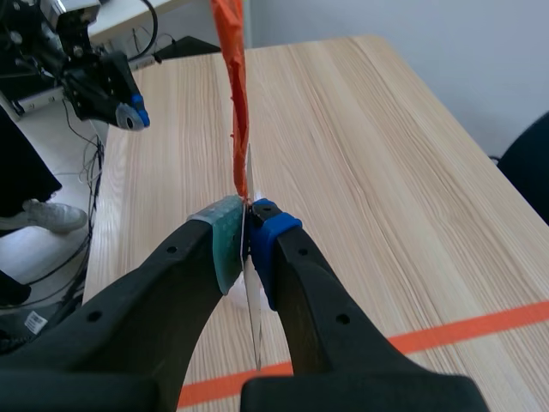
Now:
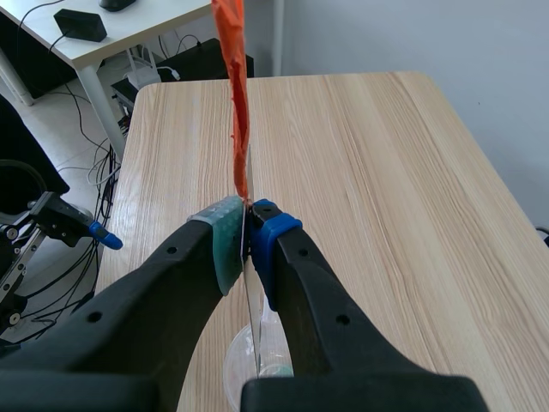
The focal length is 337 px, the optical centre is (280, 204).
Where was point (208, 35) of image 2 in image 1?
[182, 33]
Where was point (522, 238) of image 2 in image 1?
[468, 156]
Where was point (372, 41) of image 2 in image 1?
[335, 21]
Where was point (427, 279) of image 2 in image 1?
[385, 194]
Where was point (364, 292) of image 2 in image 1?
[330, 208]
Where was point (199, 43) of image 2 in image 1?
[174, 41]
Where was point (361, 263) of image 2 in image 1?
[327, 186]
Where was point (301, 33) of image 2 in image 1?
[270, 23]
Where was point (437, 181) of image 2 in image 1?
[392, 119]
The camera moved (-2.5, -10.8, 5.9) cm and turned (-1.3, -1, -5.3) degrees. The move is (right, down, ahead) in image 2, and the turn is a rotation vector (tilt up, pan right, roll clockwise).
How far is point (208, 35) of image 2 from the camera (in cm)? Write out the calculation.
In image 1: (182, 33)
Lens distortion: small
With the camera's turn undone = (182, 33) rotated by (1.3, 1, 5.3) degrees = (204, 16)
Shift in y = 16 - 35 = -19 px
Pixels from centre = 16 - 204 = -188 px
Depth = (focal length · move down - pixels from centre · move ahead) / shift = (337 · (-10.8) - (-188) · 5.9) / (-19) = (-3639.6 - (-1109.2)) / (-19) = -2530.4 / (-19) = 133.2 cm
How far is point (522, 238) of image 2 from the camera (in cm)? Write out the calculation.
In image 1: (468, 156)
Lens distortion: small
With the camera's turn undone = (468, 156) rotated by (1.3, 1, 5.3) degrees = (480, 166)
Shift in y = 166 - 238 = -72 px
Pixels from centre = 166 - 204 = -38 px
Depth = (focal length · move down - pixels from centre · move ahead) / shift = (337 · (-10.8) - (-38) · 5.9) / (-72) = (-3639.6 - (-224.2)) / (-72) = -3415.4 / (-72) = 47.4 cm
